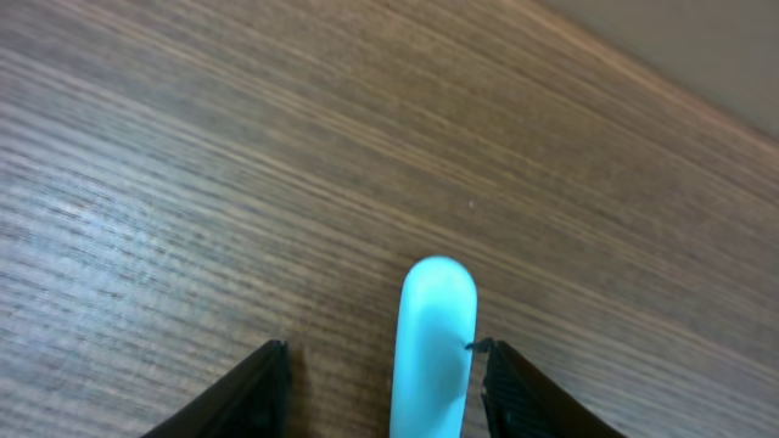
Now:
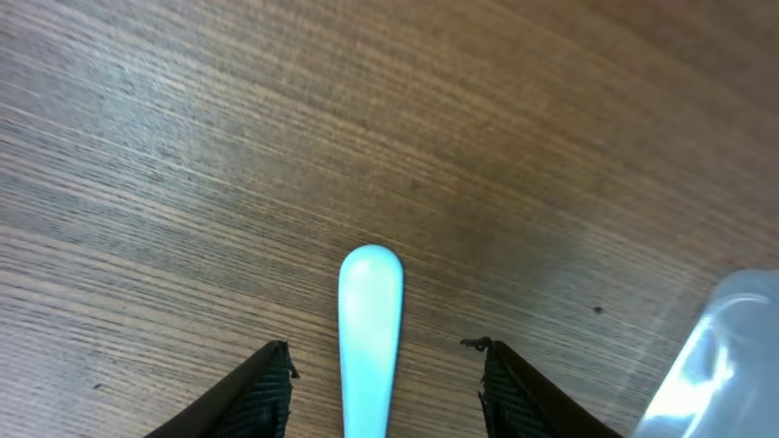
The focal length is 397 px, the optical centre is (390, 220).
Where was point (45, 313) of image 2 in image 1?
out of view
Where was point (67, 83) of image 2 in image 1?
out of view
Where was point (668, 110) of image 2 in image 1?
[735, 410]
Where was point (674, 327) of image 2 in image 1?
out of view
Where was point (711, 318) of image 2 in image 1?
out of view
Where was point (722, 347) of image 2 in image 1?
out of view
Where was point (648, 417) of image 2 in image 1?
out of view
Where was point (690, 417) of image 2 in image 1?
out of view
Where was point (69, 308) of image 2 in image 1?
out of view
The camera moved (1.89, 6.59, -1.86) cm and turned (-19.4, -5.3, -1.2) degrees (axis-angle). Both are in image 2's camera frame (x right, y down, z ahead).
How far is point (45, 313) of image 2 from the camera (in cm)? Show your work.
In image 1: out of view, so can't triangulate
Depth ≈ 12.5 cm
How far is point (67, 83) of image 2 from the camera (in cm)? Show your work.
In image 1: out of view, so can't triangulate
Depth ≈ 12.1 cm
